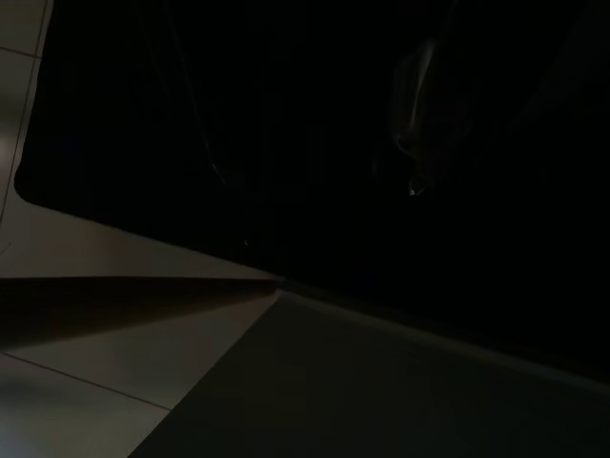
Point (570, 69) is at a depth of 9.0 cm.
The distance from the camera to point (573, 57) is 8.9 cm.
